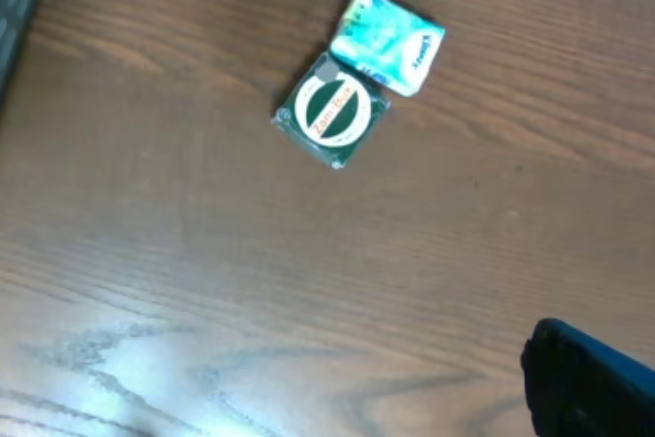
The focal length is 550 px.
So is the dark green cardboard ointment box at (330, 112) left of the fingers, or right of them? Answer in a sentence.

To line up with the dark green cardboard ointment box, the gripper must shift right.

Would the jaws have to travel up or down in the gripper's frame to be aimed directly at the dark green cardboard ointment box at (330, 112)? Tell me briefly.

Go down.

